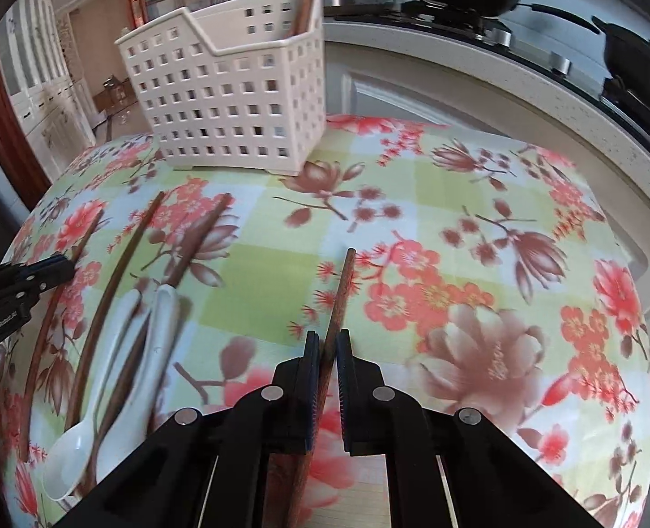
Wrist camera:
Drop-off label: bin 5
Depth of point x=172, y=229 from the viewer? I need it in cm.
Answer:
about 18.3 centimeters
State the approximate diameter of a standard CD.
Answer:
About 12 centimetres
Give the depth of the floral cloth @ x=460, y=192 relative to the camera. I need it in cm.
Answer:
about 19.2 centimeters
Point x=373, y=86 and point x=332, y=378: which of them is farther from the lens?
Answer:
point x=373, y=86
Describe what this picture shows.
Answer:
A black gripper holds or hovers around a brown wooden stick above a table with a floral cloth, with more sticks, two white spoons and a white basket nearby and a stove in the background.
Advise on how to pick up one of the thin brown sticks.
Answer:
Grip it gently near its middle with the jaws closed across its narrow width, then lift it straight up.
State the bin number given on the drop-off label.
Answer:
The drop-off label gives bin 5.
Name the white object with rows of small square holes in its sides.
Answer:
A plastic basket
